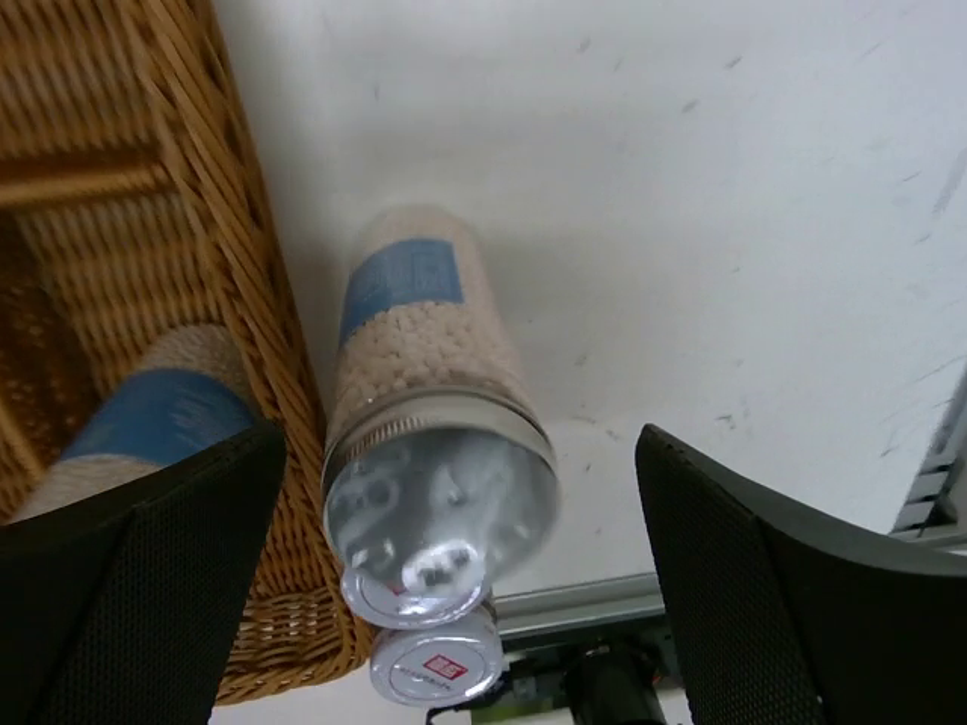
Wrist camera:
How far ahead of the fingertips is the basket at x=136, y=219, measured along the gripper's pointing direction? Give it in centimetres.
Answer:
11 cm along the approach axis.
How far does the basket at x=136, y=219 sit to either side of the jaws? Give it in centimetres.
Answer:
That's 13 cm left.
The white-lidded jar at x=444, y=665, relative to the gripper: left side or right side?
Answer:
It's left for the white-lidded jar at x=444, y=665.
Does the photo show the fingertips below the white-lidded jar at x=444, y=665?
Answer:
No.
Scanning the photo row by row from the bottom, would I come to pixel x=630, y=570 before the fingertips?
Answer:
Yes.
